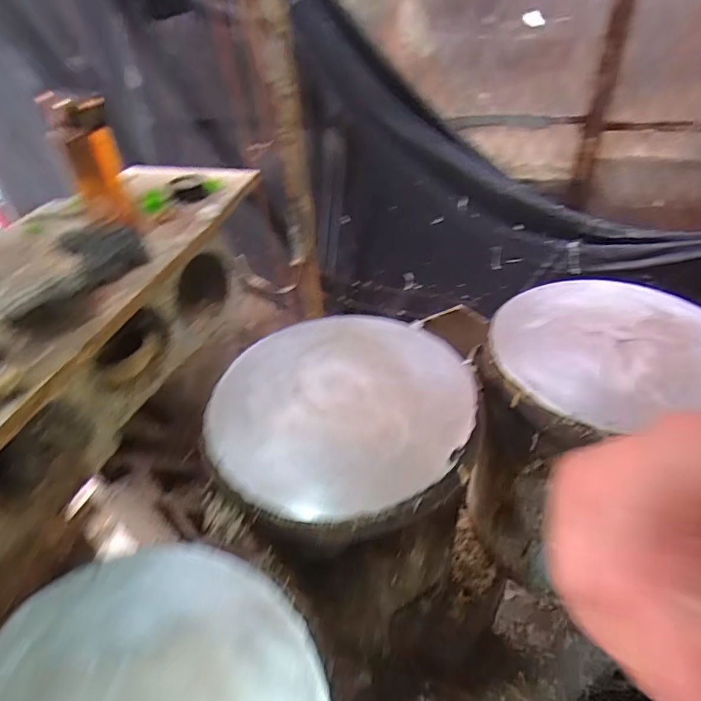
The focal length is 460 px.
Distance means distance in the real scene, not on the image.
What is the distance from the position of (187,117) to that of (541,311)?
1304 millimetres

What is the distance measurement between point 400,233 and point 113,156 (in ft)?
2.986

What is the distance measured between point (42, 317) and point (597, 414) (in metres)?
0.712

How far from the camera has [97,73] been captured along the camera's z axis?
143.6cm

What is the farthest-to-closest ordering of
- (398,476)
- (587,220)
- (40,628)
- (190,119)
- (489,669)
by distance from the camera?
(190,119)
(587,220)
(489,669)
(398,476)
(40,628)

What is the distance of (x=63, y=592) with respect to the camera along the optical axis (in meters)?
0.451

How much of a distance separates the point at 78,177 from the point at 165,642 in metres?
0.612

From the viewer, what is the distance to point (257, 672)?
400 millimetres

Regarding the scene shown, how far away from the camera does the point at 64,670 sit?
0.400m

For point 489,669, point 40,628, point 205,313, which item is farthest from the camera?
point 489,669

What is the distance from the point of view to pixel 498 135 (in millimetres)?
1313

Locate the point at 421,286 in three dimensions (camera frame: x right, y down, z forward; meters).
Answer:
(0.237, -0.213, 1.540)

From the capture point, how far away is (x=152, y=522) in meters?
1.181

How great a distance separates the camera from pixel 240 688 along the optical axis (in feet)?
1.289

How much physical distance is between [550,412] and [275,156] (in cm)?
71.9

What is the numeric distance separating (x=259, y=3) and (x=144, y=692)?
40.89 inches

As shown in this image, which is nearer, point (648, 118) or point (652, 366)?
point (652, 366)

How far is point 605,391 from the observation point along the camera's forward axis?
24.78 inches

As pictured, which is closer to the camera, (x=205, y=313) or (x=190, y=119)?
(x=205, y=313)

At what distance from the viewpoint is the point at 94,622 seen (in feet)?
1.404

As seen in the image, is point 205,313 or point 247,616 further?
point 205,313

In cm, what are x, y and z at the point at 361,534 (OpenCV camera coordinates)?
(1.3, 21.2, 52.9)

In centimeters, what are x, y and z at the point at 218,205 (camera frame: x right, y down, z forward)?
(-23.3, -25.5, 81.0)
